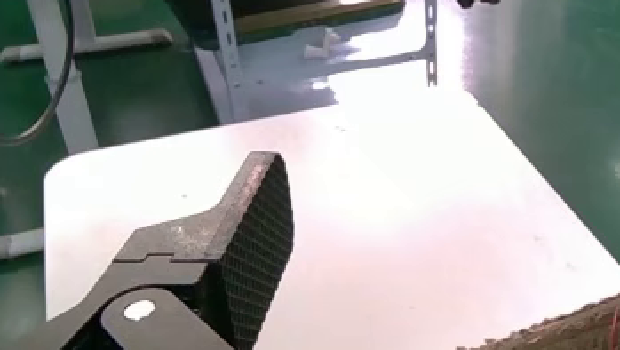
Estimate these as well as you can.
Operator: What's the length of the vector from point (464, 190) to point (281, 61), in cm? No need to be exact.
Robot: About 94 centimeters, straight-line.
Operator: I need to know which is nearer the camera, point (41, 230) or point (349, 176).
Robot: It looks like point (349, 176) is nearer.
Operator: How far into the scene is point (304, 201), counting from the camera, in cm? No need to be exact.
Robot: 99 centimeters, roughly.
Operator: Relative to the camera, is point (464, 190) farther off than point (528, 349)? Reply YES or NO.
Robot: YES
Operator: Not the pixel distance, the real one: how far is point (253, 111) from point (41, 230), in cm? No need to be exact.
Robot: Just about 55 centimeters.
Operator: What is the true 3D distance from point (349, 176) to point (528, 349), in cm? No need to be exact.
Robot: ~61 centimeters
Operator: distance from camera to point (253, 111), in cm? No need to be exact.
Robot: It's about 179 centimeters away.
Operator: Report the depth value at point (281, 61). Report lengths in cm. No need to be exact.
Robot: 183 centimeters or so.
